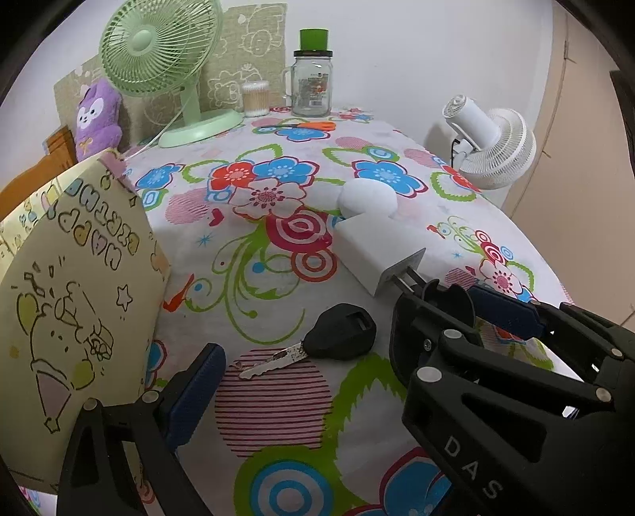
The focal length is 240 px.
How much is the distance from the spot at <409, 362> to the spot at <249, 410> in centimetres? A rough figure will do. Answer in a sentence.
A string stretched from the spot at <409, 362> to the spot at <249, 410> would measure 8 cm.
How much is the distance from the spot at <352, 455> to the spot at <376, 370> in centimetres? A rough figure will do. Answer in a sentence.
A string stretched from the spot at <352, 455> to the spot at <376, 370> would measure 4 cm.
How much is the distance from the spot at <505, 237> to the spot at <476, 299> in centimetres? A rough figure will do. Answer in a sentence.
A string stretched from the spot at <505, 237> to the spot at <476, 299> would measure 12 cm.
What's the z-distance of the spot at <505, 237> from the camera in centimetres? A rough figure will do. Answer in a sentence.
From the viewpoint of this photo, the spot at <505, 237> is 19 cm away.
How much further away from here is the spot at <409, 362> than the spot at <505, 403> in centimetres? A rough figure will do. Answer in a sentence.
The distance from the camera to the spot at <409, 362> exceeds that to the spot at <505, 403> by 7 cm.
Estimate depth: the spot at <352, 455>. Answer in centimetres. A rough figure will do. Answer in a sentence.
From the viewpoint of this photo, the spot at <352, 455> is 9 cm away.
